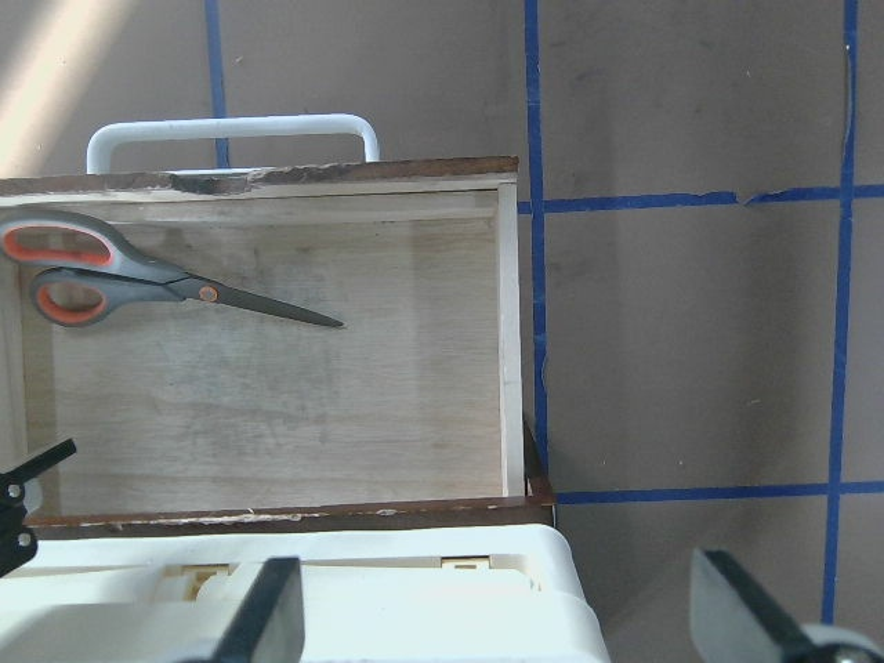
Operator: distance from fingertips to the blade at x=188, y=289?
Options: 15 cm | 28 cm
Robot: 28 cm
